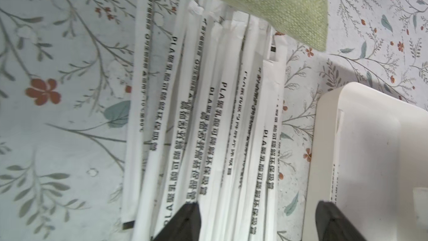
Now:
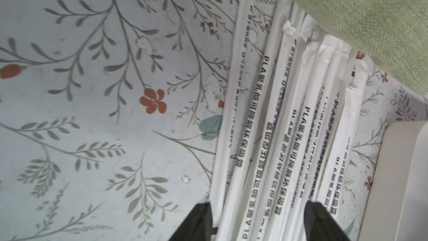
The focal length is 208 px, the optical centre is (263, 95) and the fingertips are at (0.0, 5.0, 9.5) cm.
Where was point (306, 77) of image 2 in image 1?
[221, 54]
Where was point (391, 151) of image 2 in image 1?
[323, 120]
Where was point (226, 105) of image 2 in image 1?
[133, 89]
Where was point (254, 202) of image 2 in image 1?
[175, 185]
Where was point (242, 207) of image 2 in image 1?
[161, 192]
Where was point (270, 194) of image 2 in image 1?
[193, 175]
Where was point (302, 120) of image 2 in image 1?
[219, 95]
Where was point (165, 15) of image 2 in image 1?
[51, 3]
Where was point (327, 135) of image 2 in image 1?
[253, 110]
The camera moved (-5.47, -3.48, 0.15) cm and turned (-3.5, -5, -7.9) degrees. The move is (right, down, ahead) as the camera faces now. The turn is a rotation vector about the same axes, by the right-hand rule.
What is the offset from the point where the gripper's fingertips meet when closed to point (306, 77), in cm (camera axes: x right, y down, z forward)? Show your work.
Same point in image 1: (221, 54)
Lens distortion: small
Without the rotation = (221, 54) rotated by (3.5, 5, 7.9) degrees = (246, 37)
Shift in x = 246 - 306 = -60 px
Pixels from centre = 246 - 263 = -17 px
Depth = (focal length * move right - pixels from centre * move ahead) / shift = (208 * (-5.47) - (-17) * 0.15) / (-60) = (-1137.76 - (-2.55)) / (-60) = -1135.21 / (-60) = 18.9 cm
Right of the camera = (x - centre x) * depth / focal length = (306 - 263) * 18.9 / 208 = 3.9 cm
Down from the camera = (y - centre y) * depth / focal length = (77 - 95) * 18.9 / 208 = -1.6 cm
From the fingertips = (right, down, depth) - fingertips = (3.9, -1.6, 18.9) - (0.0, 5.0, 9.5) = (3.9, -6.6, 9.4) cm
Between the fingers? no
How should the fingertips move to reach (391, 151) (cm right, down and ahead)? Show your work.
Same point in image 1: (323, 120)
Lens distortion: small
Without the rotation = (323, 120) rotated by (3.5, 5, 7.9) degrees = (339, 117)
Shift in x = 339 - 391 = -52 px
Pixels from centre = 339 - 263 = 76 px
Depth = (focal length * move right - pixels from centre * move ahead) / shift = (208 * (-5.47) - 76 * 0.15) / (-52) = (-1137.76 - 11.4) / (-52) = -1149.16 / (-52) = 22.1 cm
Right of the camera ≈ 13.6 cm
Down from the camera ≈ 5.6 cm
From the fingertips = (right, down, depth) - fingertips = (13.6, 5.6, 22.1) - (0.0, 5.0, 9.5) = (13.6, 0.6, 12.6) cm
Between the fingers? no
